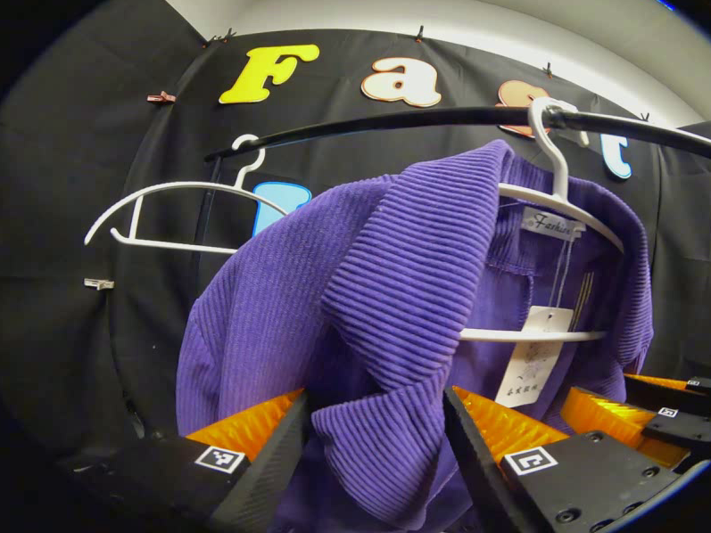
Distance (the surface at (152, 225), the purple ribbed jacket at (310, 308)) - 90.8 centimeters.
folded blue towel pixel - Folded blue towel not visible.
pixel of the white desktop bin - Not found.
